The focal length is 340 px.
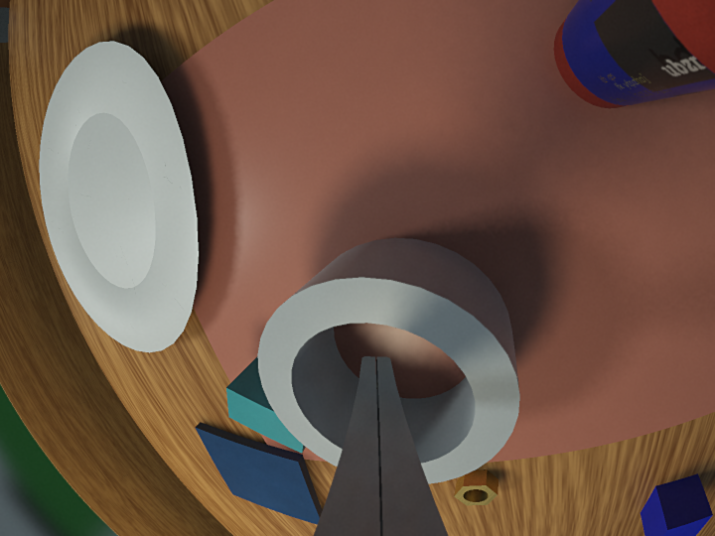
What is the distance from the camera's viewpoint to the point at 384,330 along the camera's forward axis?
0.557ft

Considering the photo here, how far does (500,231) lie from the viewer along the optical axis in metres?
0.135

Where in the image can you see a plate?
[120,197]

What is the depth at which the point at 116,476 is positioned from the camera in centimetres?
37.1

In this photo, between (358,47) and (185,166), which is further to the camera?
(185,166)

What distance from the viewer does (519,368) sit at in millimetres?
153

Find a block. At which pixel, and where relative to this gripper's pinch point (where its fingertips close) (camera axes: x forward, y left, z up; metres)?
(661, 498), offset (-0.001, -0.215, -0.131)

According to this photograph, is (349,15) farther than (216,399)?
No

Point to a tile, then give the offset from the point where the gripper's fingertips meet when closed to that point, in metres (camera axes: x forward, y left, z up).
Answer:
[262, 473], offset (0.117, 0.091, -0.142)

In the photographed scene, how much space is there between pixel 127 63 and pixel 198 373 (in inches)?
9.12

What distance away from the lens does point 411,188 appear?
141 millimetres

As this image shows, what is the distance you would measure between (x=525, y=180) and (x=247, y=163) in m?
0.131

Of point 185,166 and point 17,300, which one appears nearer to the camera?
point 185,166

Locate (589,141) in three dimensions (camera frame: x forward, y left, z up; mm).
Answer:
(109, -94, 51)

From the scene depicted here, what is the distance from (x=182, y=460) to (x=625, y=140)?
0.493 meters

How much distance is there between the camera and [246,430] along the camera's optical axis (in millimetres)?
251

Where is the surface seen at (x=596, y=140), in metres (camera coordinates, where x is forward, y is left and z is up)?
(0.108, -0.097, 0.052)

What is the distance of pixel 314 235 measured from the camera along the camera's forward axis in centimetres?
16.4

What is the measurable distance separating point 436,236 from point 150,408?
0.356 m

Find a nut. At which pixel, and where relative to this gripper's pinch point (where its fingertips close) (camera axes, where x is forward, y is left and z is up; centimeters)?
(477,481), offset (4.3, -6.9, -9.9)

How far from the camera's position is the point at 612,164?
108 millimetres
